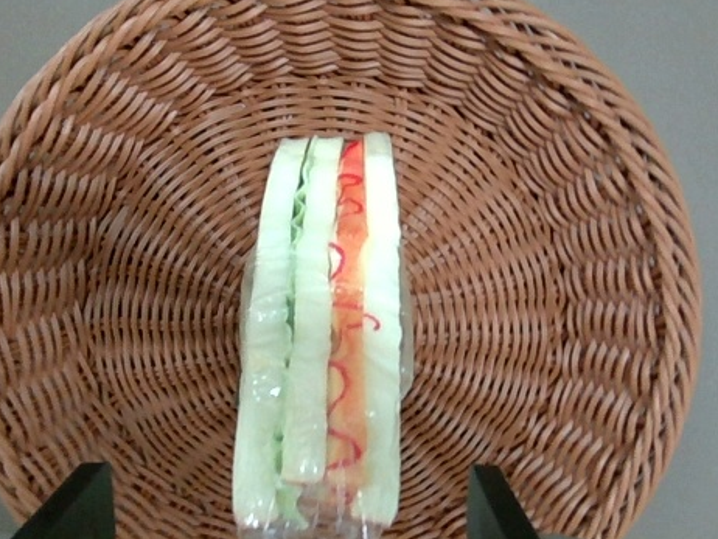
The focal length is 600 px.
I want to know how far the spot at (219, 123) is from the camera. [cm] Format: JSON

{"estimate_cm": 26.3}

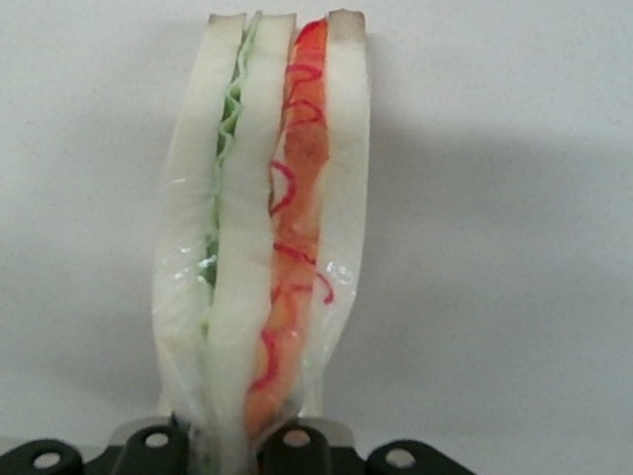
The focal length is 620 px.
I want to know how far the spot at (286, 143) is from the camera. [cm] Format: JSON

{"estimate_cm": 14.1}

